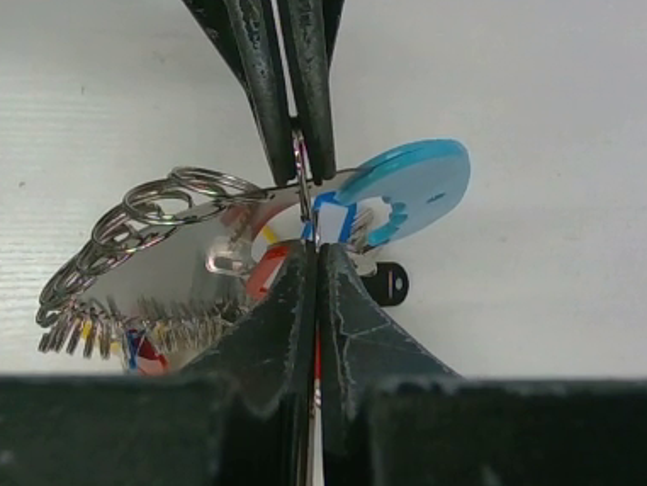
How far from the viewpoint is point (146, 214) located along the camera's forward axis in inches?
6.50

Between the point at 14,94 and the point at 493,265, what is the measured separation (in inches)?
10.31

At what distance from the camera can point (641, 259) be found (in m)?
0.381

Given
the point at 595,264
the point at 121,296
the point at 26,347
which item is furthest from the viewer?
the point at 595,264

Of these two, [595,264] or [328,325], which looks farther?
[595,264]

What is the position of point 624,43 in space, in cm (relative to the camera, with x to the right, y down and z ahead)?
(20.2, -13.4, 43.1)

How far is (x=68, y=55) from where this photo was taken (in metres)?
0.337

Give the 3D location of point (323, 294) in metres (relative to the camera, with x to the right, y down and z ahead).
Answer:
(0.000, 0.008, 0.112)

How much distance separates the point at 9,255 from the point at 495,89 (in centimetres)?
28.1

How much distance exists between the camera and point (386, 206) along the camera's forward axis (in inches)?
7.09

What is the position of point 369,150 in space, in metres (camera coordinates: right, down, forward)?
(0.025, -0.051, 0.361)

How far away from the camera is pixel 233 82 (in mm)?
354

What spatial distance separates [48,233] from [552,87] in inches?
11.88

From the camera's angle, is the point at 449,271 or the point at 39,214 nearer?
the point at 39,214

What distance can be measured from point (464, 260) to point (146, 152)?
17.4 cm

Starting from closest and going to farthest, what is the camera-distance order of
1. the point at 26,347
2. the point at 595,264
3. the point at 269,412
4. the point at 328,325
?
the point at 269,412, the point at 328,325, the point at 26,347, the point at 595,264

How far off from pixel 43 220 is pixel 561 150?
11.36 inches

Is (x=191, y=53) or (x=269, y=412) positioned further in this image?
(x=191, y=53)

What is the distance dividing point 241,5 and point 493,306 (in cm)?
26.2

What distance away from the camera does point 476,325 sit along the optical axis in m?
0.345

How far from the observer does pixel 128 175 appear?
1.068ft

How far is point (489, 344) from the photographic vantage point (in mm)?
344

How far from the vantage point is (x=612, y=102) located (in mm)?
412
